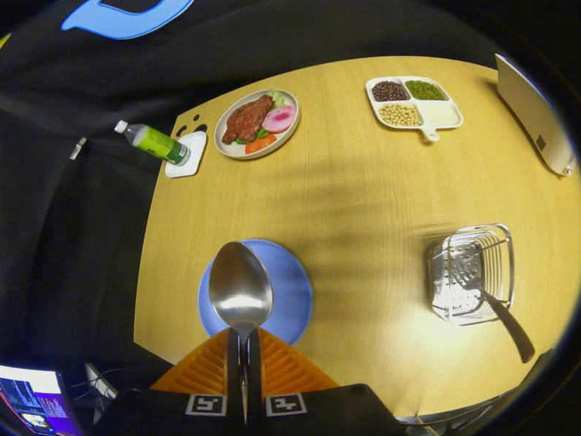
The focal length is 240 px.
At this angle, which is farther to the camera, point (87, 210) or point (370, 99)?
point (87, 210)

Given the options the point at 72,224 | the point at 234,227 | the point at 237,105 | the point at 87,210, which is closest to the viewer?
the point at 234,227

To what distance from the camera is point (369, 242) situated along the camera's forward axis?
307 millimetres

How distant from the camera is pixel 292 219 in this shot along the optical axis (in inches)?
14.64

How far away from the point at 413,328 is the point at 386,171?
247 mm

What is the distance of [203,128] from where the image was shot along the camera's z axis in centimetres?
59.0

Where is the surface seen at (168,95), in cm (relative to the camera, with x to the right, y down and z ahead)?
(-36.1, -47.0, 60.0)

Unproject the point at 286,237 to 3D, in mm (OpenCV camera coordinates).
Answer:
(-6, 34, 366)

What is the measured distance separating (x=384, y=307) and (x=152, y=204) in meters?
0.61

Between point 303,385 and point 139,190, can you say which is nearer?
point 303,385

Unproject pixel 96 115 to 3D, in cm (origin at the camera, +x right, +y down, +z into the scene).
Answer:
(-66.4, -46.4, 56.9)

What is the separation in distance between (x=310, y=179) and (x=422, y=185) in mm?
177

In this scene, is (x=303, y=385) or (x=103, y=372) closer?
(x=303, y=385)

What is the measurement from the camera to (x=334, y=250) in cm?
32.5

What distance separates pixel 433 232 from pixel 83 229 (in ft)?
3.37

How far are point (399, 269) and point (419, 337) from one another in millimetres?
105

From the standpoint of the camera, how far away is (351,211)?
334 millimetres

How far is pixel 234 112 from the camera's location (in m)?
0.51

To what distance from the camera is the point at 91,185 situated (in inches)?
26.75

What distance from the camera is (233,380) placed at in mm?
73

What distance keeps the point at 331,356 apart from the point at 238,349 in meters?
0.23

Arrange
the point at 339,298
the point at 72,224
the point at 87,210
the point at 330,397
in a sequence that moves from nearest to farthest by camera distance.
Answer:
1. the point at 330,397
2. the point at 339,298
3. the point at 72,224
4. the point at 87,210

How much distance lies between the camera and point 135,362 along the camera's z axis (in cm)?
68.9
